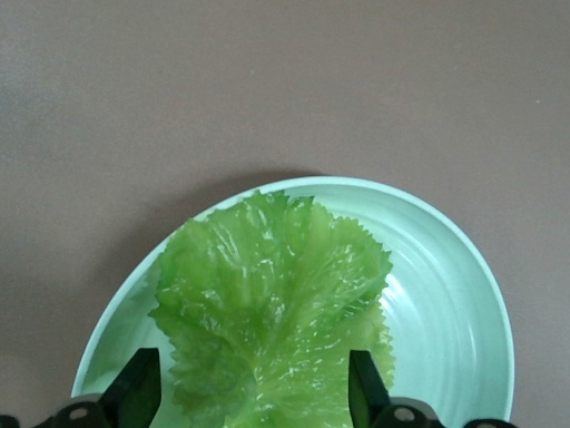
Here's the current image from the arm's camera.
Q: How far from the camera would you say the lettuce at 272,322 is?
A: around 143 millimeters
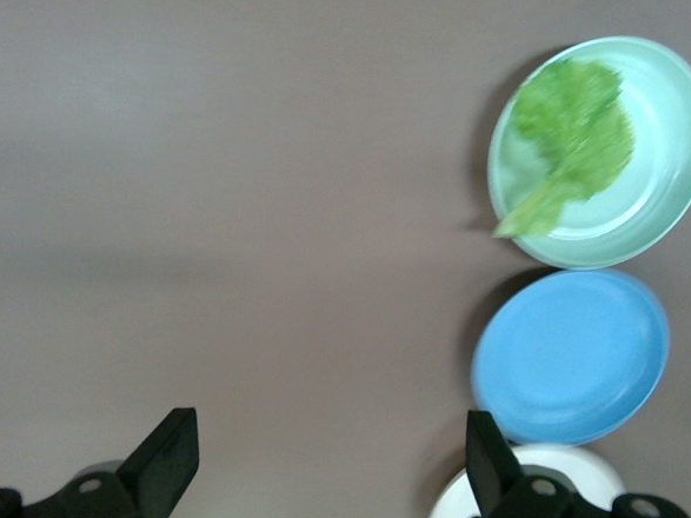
Q: How far from the camera would you say pixel 180,296 is?
A: around 446 millimeters
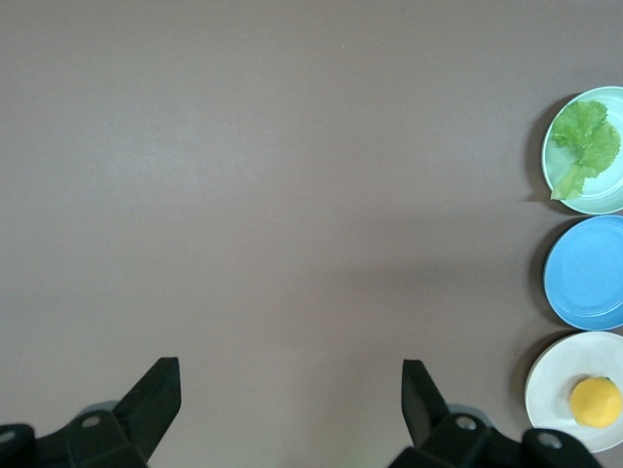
Q: How far from the camera would you say the empty blue plate at 584,273 is?
A: around 645 millimeters
